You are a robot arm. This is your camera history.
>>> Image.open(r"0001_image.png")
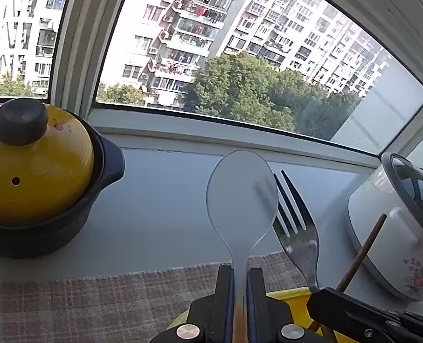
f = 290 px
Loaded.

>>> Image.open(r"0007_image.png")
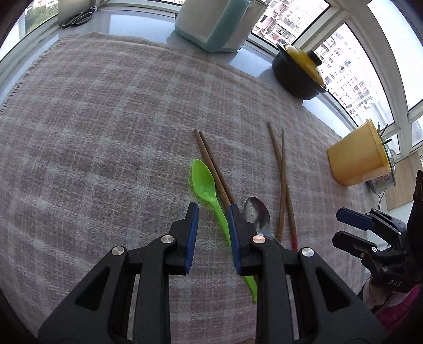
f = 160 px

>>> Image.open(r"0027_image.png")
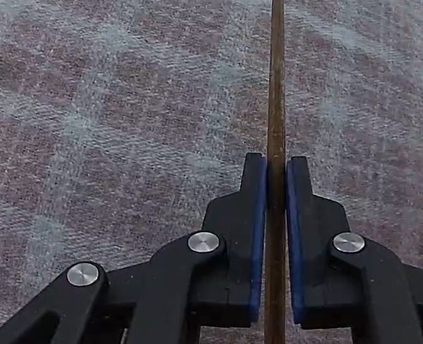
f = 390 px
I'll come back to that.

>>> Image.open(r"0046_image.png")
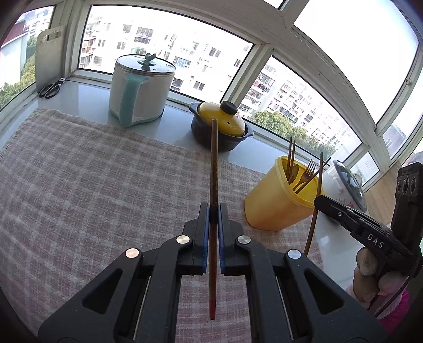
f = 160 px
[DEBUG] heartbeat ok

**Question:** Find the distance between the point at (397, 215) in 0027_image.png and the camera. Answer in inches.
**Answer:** 6.2 in from the camera.

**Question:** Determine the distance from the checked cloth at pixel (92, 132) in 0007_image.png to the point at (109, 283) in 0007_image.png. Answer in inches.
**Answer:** Straight line: 5.7 in.

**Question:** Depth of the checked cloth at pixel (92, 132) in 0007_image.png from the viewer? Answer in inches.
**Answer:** Approximately 5.2 in.

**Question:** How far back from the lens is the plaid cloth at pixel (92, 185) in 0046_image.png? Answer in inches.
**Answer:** It's roughly 9.5 in from the lens.

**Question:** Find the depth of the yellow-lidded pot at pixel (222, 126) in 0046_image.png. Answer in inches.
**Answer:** Approximately 15.7 in.

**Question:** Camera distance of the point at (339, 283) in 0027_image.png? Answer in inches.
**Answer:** Maybe 3.0 in.

